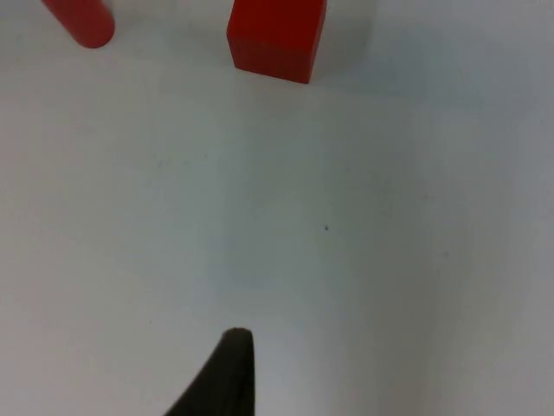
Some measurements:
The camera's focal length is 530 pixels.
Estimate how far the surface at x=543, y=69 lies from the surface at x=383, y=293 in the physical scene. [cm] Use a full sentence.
In the real scene, the surface at x=383, y=293 and the surface at x=543, y=69 are separated by 17.3 cm, point to point.
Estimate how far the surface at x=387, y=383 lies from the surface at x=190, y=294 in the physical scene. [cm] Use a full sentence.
In the real scene, the surface at x=190, y=294 and the surface at x=387, y=383 are separated by 12.9 cm, point to point.
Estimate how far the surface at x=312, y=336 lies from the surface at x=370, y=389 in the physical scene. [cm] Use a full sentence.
In the real scene, the surface at x=370, y=389 and the surface at x=312, y=336 are separated by 4.5 cm, point to point.
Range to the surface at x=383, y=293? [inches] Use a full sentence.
Measured from the camera, the surface at x=383, y=293 is 12.5 in away.
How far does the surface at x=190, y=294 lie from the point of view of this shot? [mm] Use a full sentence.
The surface at x=190, y=294 sits 324 mm from the camera.
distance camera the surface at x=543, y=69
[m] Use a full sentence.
From the viewpoint of this photo, the surface at x=543, y=69 is 0.333 m away.
